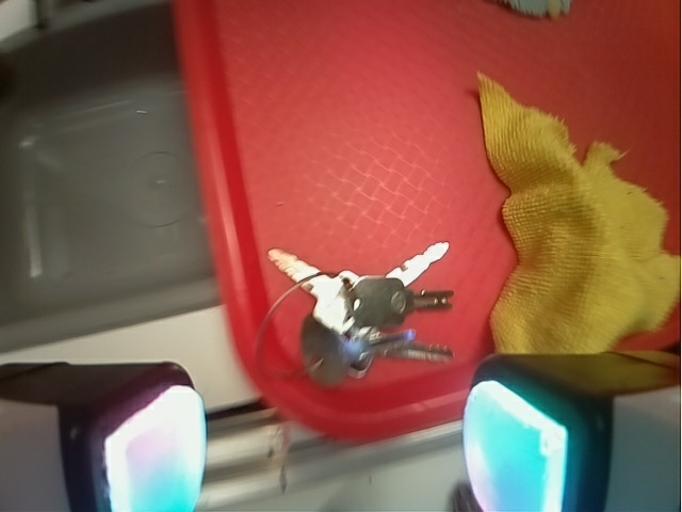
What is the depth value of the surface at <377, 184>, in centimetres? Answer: That's 19 centimetres.
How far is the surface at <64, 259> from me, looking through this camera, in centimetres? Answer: Roughly 19 centimetres.
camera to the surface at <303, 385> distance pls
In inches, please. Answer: The surface at <303, 385> sits about 7 inches away.
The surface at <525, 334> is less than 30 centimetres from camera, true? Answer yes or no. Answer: yes
